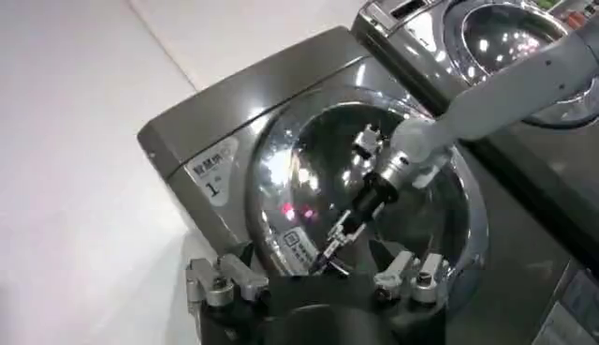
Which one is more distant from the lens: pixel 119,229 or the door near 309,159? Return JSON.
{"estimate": "pixel 119,229"}
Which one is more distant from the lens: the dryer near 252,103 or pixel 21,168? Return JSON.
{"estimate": "pixel 21,168"}
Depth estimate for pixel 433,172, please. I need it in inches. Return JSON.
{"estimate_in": 21.4}
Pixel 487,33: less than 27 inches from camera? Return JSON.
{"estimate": false}
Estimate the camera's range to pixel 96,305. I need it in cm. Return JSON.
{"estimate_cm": 132.7}
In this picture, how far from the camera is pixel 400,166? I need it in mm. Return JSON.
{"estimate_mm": 521}
